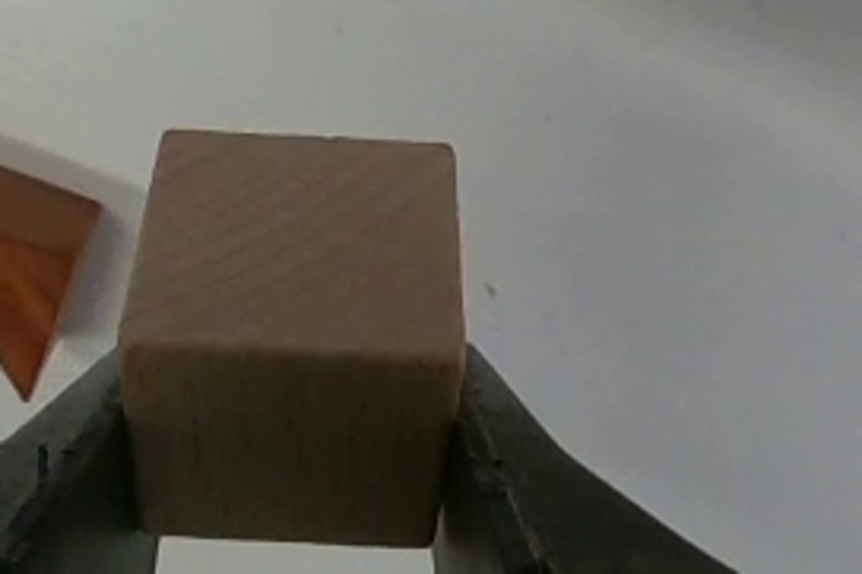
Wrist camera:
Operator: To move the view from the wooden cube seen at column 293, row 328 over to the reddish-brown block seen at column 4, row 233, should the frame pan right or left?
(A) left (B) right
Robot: (A) left
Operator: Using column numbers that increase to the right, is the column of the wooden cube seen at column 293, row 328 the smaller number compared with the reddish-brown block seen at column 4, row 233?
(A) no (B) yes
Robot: (A) no
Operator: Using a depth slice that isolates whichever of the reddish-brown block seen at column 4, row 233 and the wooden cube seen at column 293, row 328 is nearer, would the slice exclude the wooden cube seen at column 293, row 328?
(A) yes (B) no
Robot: (B) no
